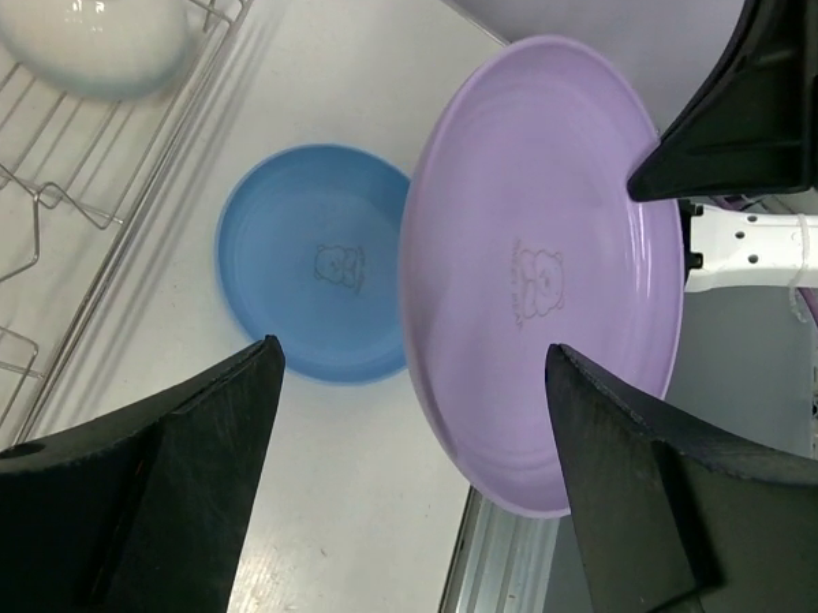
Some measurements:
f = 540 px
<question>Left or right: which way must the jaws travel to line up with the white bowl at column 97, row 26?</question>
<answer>I'm going with left.</answer>
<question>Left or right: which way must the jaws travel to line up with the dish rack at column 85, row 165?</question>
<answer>I'm going with left.</answer>
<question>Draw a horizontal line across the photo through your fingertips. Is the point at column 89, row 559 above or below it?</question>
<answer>The point at column 89, row 559 appears below the fingertips in the photo.</answer>
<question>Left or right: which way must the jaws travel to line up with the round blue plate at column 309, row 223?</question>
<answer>I'm going with left.</answer>
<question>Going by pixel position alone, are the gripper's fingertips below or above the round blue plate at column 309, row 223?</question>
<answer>The gripper's fingertips appear below the round blue plate at column 309, row 223 in the photo.</answer>
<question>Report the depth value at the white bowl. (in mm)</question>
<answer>The white bowl sits about 332 millimetres away.</answer>
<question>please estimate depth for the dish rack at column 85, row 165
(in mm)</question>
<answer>Approximately 373 millimetres.</answer>
